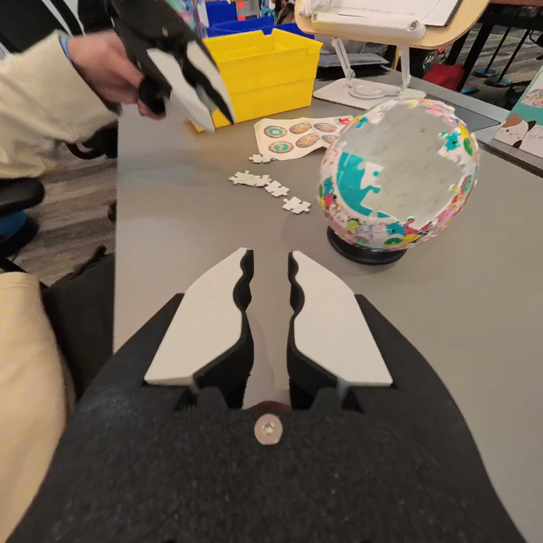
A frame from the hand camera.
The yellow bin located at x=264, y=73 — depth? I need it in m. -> Close to 0.429 metres.
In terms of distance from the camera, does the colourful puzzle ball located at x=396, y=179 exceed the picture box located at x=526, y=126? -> no
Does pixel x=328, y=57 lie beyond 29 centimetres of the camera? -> yes
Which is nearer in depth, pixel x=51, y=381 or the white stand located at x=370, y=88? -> Pixel x=51, y=381 sits closer.
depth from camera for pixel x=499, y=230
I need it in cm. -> Estimated at 26.9 centimetres.
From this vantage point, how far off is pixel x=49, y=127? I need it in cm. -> Roughly 29.3 centimetres.
